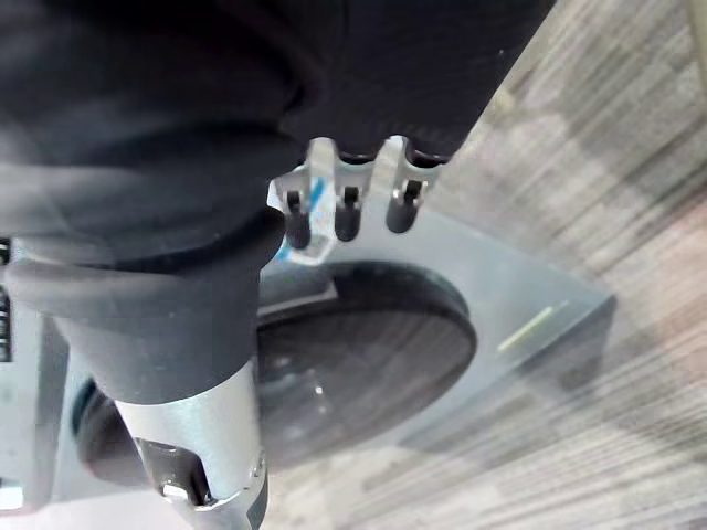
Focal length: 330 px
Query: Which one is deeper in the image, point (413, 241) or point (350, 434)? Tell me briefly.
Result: Point (350, 434) is deeper.
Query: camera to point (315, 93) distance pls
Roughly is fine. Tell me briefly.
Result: Its depth is about 66 mm.
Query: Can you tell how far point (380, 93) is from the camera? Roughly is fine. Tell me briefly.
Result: Estimated at 73 mm.
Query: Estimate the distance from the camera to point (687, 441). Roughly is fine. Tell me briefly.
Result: About 421 mm.
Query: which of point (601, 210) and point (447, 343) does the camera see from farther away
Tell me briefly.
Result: Farther: point (601, 210)
